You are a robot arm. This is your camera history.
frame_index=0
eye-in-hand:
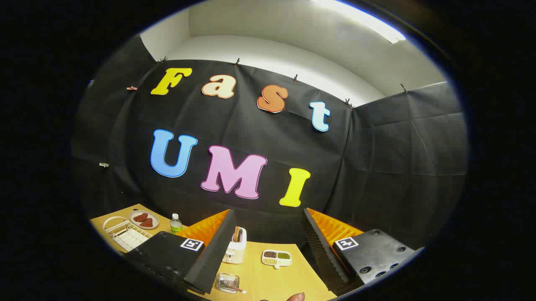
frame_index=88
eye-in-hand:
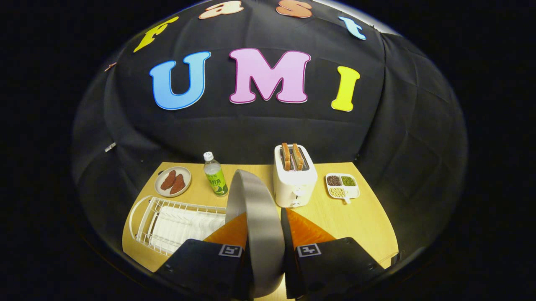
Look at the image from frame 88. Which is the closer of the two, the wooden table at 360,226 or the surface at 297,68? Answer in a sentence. Comparing how far the wooden table at 360,226 and the surface at 297,68 are from the camera, the nearer is the wooden table at 360,226.
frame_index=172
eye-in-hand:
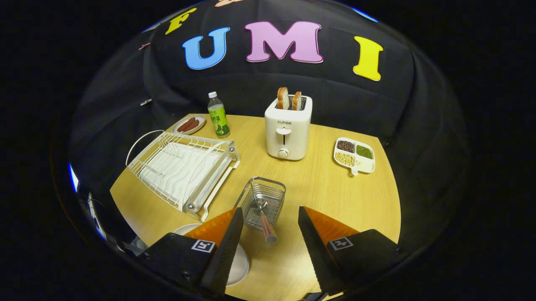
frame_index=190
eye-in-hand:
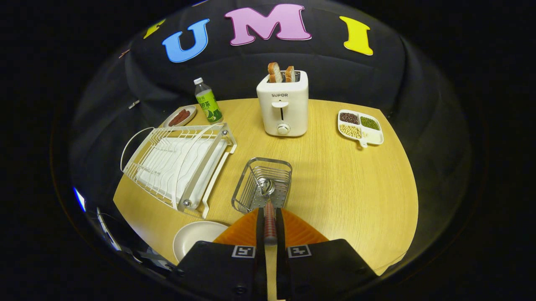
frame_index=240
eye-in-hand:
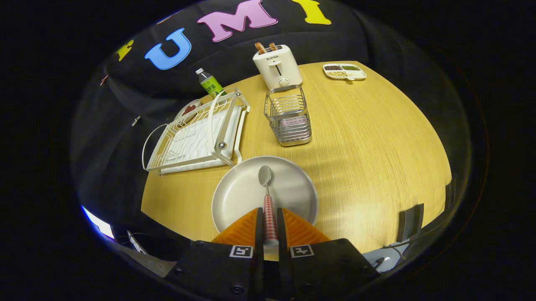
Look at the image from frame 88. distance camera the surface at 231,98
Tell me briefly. The surface at 231,98 appears at a camera distance of 0.508m.
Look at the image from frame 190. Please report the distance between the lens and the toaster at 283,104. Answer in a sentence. Relative to the camera, the toaster at 283,104 sits at a depth of 0.265m.
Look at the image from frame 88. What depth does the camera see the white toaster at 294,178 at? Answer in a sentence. The distance between the lens and the white toaster at 294,178 is 0.367m.
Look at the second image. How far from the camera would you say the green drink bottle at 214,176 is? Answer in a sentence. The green drink bottle at 214,176 has a depth from the camera of 0.393m.
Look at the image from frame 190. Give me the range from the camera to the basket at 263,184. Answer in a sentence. The estimated depth of the basket at 263,184 from the camera is 0.270m.
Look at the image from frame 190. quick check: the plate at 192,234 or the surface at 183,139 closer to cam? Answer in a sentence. Of the plate at 192,234 and the surface at 183,139, the shallower in depth is the plate at 192,234.
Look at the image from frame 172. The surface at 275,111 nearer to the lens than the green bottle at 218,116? yes
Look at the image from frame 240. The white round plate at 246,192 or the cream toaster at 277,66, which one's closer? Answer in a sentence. Between the cream toaster at 277,66 and the white round plate at 246,192, the lens is nearest to the white round plate.
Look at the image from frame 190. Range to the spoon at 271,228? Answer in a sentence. The distance from the camera to the spoon at 271,228 is 0.103m.
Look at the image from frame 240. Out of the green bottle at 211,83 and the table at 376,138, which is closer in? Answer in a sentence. Looking at the green bottle at 211,83 and the table at 376,138, what sits nearer the lens is the table.
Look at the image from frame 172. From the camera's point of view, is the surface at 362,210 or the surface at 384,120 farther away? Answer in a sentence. Of the surface at 384,120 and the surface at 362,210, the one farther from the camera is the surface at 384,120.
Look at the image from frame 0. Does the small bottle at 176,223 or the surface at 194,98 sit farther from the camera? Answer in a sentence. As for the small bottle at 176,223 and the surface at 194,98, the farther away is the surface at 194,98.
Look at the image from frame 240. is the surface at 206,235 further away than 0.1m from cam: yes
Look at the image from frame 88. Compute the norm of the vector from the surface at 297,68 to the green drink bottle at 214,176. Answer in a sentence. The real-world distance between the surface at 297,68 and the green drink bottle at 214,176 is approximately 0.577m.
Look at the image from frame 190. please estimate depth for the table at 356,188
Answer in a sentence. The z-distance from the camera to the table at 356,188 is 0.240m.
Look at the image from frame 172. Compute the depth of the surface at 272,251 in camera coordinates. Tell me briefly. The depth of the surface at 272,251 is 0.205m.
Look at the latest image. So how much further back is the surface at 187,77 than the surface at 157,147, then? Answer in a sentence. From the viewpoint, the surface at 187,77 is farther than the surface at 157,147 by approximately 0.148m.
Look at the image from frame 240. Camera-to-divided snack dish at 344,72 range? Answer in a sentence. The divided snack dish at 344,72 has a depth from the camera of 0.339m.
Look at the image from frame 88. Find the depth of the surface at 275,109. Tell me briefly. From the lens, the surface at 275,109 is about 0.573m away.
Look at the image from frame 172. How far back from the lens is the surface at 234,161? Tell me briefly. The surface at 234,161 lies at roughly 0.402m from the camera.
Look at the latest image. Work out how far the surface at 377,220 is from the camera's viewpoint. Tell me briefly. The surface at 377,220 appears at a camera distance of 0.136m.
